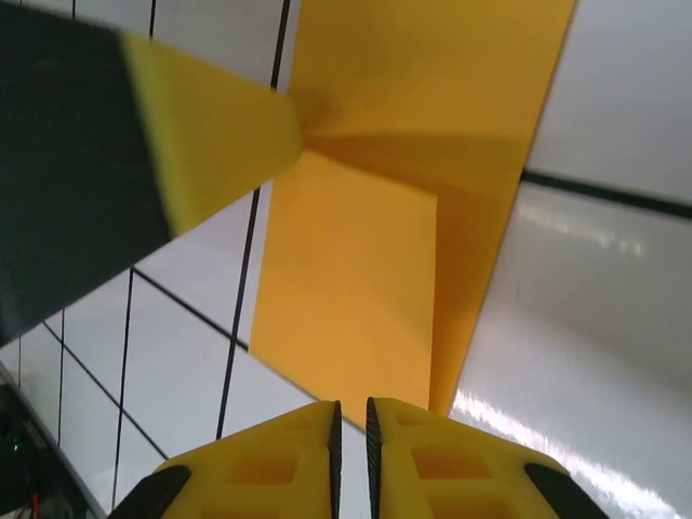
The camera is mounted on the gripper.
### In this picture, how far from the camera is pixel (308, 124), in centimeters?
16.0 centimeters

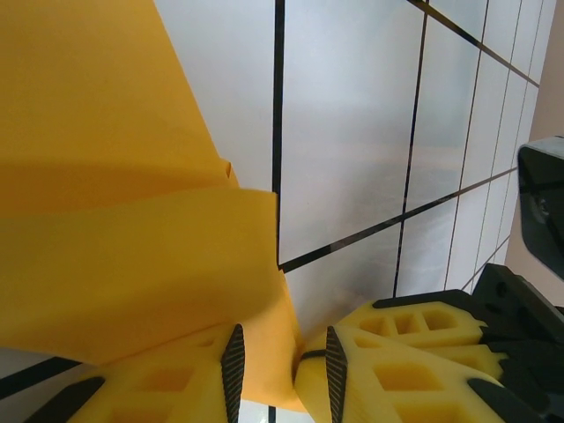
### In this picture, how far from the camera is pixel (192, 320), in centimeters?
8.4 centimeters

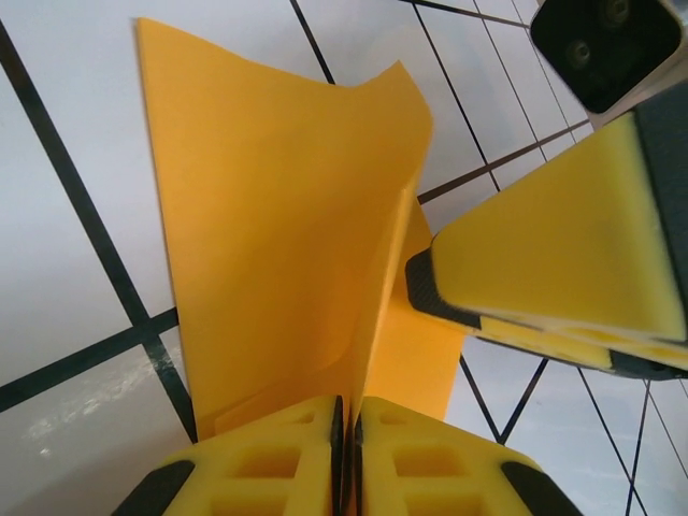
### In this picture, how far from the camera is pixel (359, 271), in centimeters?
14.0 centimeters

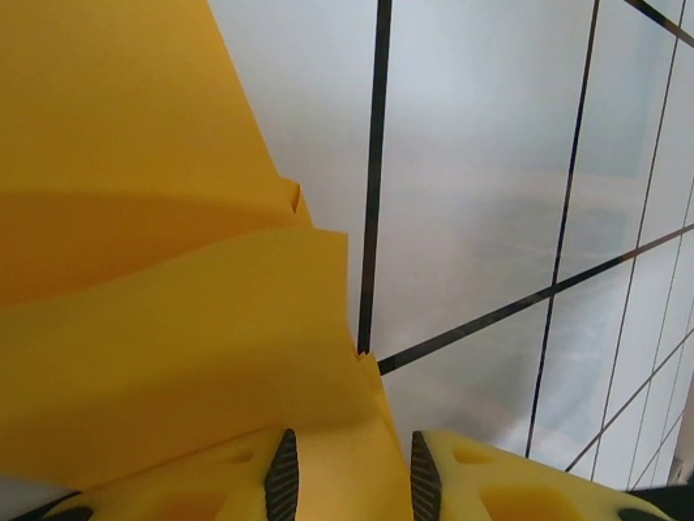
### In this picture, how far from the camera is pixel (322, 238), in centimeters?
8.5 centimeters

